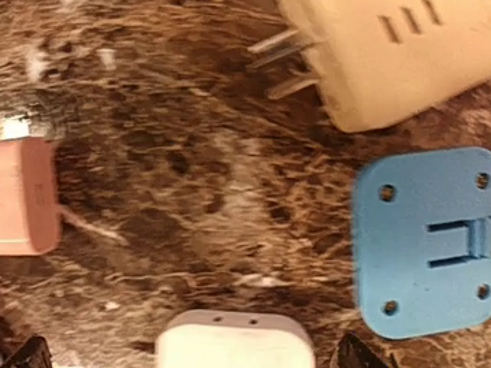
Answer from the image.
To slide the blue plug block at [428, 231] away from the centre of the photo, which side of it should I push, left or right?
A: right B: left
-> B
Which way should a virtual pan shift the view, left or right, so that the blue plug block at [428, 231] drifts toward the centre?
A: left B: right
-> B
